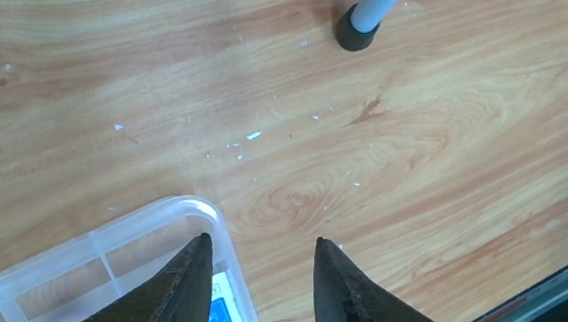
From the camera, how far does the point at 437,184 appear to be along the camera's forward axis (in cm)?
34.5

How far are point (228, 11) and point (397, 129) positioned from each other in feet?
0.43

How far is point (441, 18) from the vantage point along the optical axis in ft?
1.01

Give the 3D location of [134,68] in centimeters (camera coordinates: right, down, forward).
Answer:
(-6.7, -4.1, 22.8)

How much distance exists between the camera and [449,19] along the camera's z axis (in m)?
0.31

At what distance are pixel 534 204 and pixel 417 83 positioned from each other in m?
0.17

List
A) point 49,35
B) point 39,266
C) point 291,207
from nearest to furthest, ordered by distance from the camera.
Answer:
point 49,35, point 39,266, point 291,207

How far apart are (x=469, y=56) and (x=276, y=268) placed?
18.0 centimetres

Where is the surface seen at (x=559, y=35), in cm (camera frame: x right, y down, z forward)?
(19.3, -8.7, 36.4)

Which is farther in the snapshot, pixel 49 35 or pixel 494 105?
pixel 494 105

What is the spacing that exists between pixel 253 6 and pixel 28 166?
5.01 inches

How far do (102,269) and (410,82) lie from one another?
20.5 cm

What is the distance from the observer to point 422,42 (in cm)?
30.6

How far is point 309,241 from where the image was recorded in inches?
11.98

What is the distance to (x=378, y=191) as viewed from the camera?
32.1 cm

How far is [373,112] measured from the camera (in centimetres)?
30.2

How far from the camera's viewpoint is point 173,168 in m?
0.25

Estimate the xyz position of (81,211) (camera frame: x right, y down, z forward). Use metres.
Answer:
(-0.095, 0.024, 0.233)

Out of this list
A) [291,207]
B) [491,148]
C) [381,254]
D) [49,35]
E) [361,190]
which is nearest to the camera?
[49,35]

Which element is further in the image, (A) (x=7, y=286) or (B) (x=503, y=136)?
(B) (x=503, y=136)

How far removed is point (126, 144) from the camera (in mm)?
235

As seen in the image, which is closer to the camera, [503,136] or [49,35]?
[49,35]
